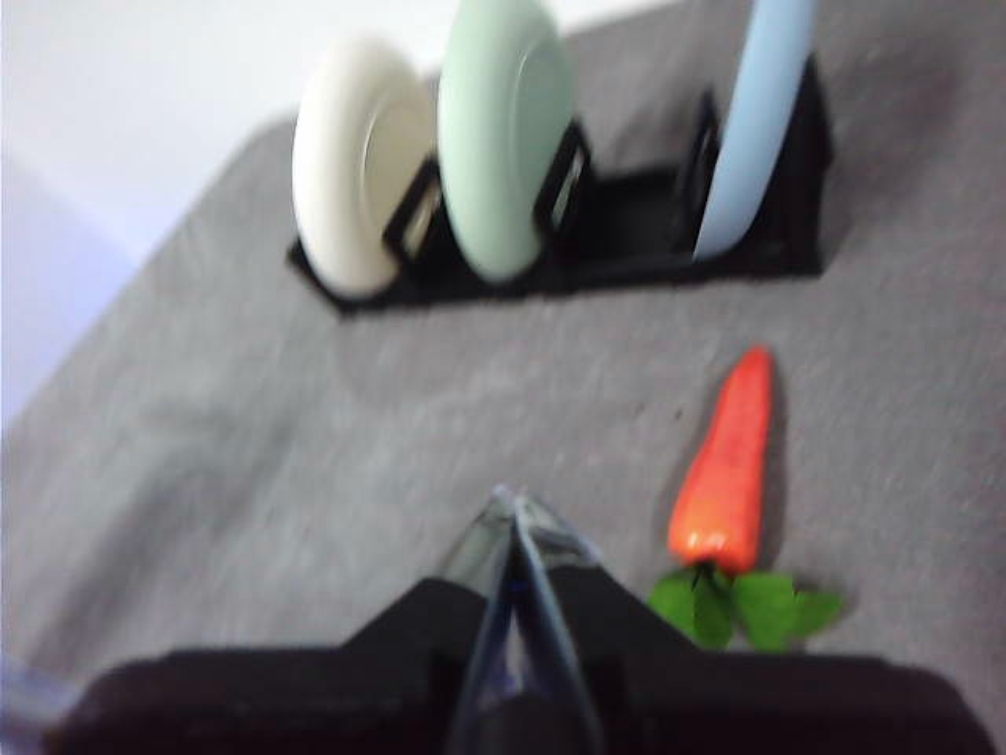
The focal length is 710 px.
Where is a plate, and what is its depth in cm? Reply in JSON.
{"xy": [365, 134], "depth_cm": 47.6}
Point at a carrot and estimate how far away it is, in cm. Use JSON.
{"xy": [717, 510], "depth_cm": 32.6}
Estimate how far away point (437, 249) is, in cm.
59.7
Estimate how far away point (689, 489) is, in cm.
34.3
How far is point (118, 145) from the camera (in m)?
1.042
